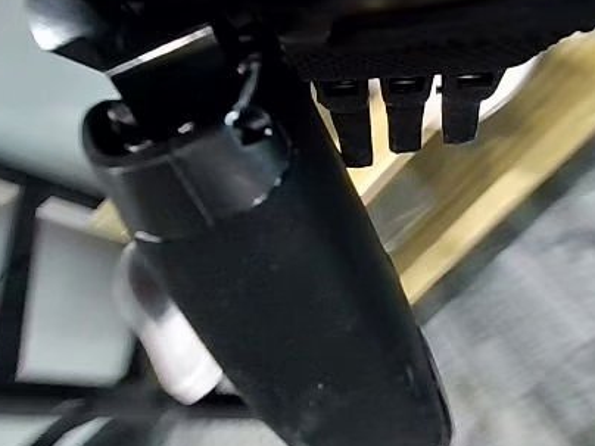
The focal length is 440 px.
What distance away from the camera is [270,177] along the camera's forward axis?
0.208 feet

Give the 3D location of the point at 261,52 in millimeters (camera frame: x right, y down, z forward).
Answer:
(-5, -24, 61)

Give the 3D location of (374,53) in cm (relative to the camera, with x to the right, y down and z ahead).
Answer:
(1.2, -2.5, 6.3)

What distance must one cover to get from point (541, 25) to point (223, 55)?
0.135ft

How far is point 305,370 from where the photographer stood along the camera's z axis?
0.270ft

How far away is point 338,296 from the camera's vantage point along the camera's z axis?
3.00 inches

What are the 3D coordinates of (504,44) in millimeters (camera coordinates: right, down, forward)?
(29, -25, 57)

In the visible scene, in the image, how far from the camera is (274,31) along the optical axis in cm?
5.9

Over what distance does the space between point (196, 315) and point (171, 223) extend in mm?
19

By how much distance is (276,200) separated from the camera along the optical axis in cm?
6.5

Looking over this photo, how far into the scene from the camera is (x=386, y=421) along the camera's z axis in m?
0.091

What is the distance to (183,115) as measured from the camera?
6.3 cm

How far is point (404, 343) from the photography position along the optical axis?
87 millimetres

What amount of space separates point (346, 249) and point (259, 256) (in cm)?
1.6

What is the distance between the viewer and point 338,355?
0.267ft

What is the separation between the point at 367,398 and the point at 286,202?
0.046m
